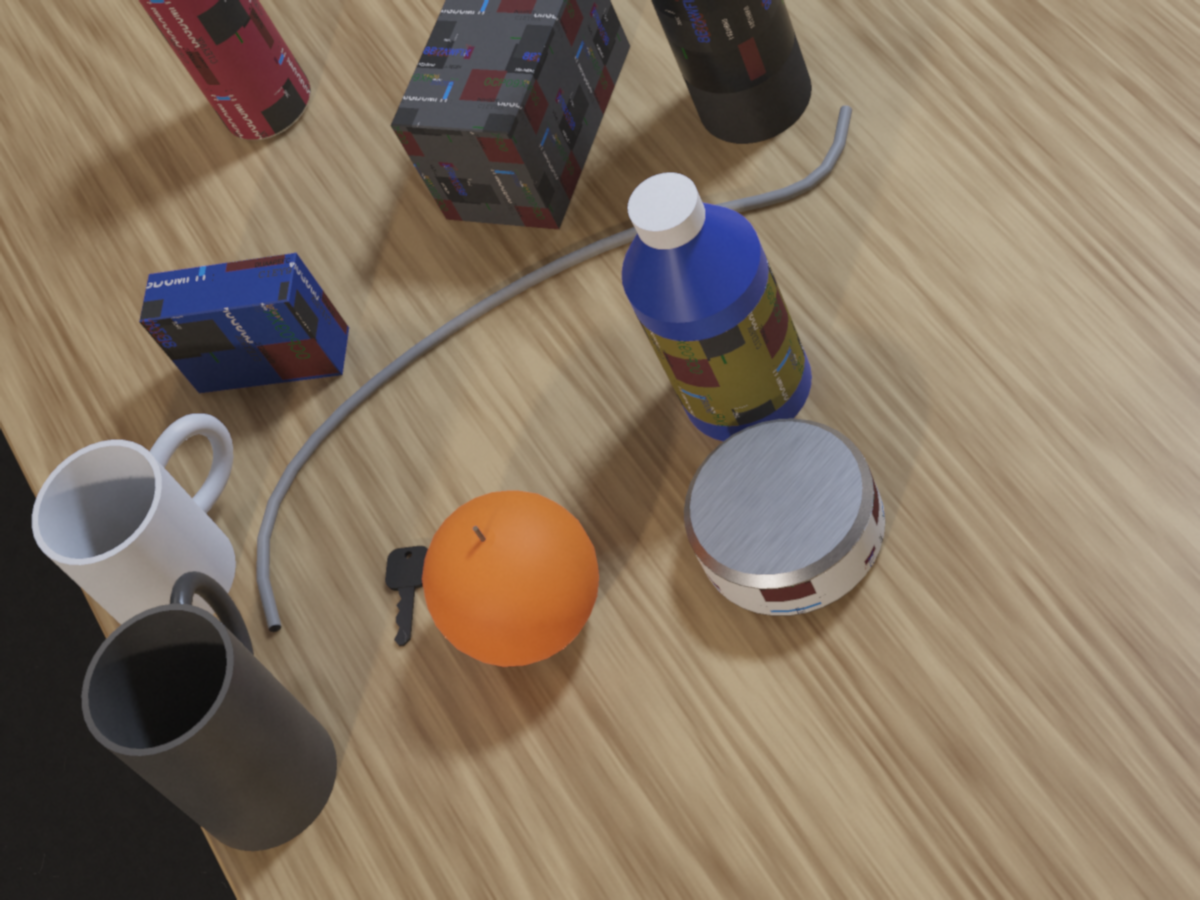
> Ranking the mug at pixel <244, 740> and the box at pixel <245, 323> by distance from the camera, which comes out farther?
The box
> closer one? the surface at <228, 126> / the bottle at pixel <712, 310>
The bottle at pixel <712, 310>
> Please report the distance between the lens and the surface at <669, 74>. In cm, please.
115.0 centimetres
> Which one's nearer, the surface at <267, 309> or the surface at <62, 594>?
The surface at <267, 309>
